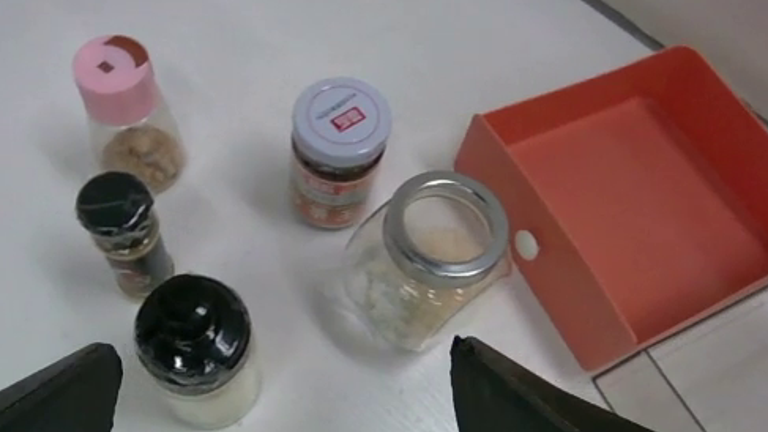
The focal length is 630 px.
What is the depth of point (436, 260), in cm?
33.3
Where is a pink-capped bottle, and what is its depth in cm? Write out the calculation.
Position in the image: (133, 126)
Edge pixels: (101, 36), (153, 192)
Size in the image = √((153 - 101)² + (192 - 36)²) = 164 px
Physical size ≈ 11.2 cm
Distance from the camera = focal length × physical size / size in the image = 630 × 11.2 / 164 = 43.0 cm
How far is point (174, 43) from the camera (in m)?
0.522
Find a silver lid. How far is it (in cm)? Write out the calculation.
Position in the image: (440, 275)
Edge pixels: (389, 202), (501, 257)
Size in the image = √((501 - 389)² + (257 - 202)²) = 125 px
Physical size ≈ 6.8 cm
Distance from the camera = focal length × physical size / size in the image = 630 × 6.8 / 125 = 34.3 cm
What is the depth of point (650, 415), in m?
0.376
